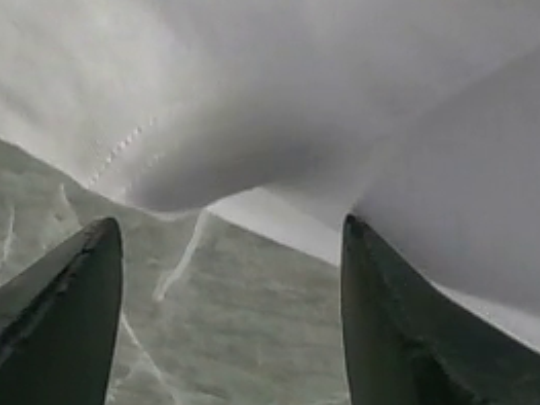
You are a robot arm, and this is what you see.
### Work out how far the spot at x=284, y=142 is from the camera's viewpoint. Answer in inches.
5.8

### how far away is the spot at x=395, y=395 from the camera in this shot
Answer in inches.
3.6

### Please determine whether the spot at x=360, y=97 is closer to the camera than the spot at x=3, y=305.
no

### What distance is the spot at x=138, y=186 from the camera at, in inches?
6.0

